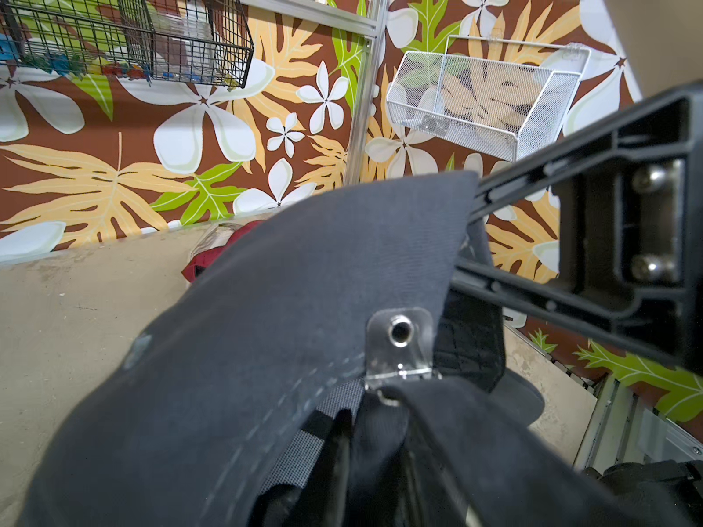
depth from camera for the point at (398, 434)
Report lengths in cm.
8.0 cm

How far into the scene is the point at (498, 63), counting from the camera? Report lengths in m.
0.499 m

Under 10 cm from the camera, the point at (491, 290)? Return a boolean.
true

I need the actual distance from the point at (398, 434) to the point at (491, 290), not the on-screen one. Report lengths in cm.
4.7 cm

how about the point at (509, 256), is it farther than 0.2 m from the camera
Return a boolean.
true

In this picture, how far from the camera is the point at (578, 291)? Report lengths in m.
0.092 m

